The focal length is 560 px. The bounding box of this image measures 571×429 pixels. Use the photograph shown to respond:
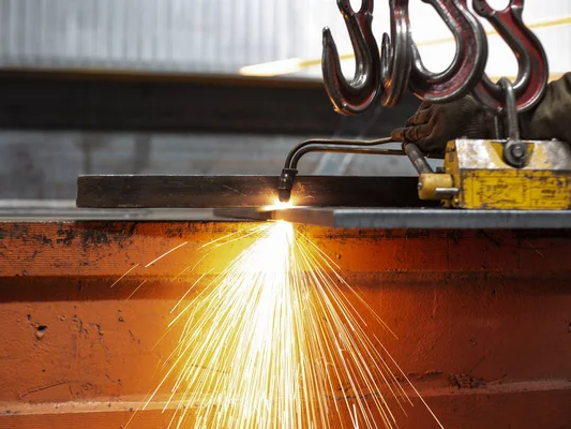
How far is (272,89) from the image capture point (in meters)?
3.57

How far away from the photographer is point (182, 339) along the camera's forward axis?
1524 millimetres

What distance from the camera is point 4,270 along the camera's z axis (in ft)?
4.64

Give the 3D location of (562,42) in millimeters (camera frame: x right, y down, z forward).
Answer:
(1709, -1059, 3474)

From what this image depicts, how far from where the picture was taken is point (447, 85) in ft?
4.30

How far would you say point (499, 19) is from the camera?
1372 mm

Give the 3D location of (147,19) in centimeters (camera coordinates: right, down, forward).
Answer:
(-79, -112, 319)

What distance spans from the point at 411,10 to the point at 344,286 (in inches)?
88.3

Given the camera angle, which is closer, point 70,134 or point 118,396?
point 118,396

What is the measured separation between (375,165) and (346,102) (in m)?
2.32

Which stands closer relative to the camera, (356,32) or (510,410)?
(356,32)

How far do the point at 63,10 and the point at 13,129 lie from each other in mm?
782

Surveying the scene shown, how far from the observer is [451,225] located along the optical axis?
3.50 feet

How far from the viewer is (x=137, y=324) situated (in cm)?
150

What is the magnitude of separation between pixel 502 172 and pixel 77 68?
265 cm

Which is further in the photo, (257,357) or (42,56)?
(42,56)

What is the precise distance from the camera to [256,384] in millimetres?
1561

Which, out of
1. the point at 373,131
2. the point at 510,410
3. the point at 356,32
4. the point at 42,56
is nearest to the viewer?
the point at 356,32

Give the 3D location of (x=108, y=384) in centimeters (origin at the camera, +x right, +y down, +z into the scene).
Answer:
(-47, 46, 149)

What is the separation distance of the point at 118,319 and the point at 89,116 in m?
2.26

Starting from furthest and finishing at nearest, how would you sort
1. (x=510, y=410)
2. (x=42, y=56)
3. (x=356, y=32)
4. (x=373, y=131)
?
1. (x=373, y=131)
2. (x=42, y=56)
3. (x=510, y=410)
4. (x=356, y=32)

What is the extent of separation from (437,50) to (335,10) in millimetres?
641

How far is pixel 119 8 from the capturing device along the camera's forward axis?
10.5 ft
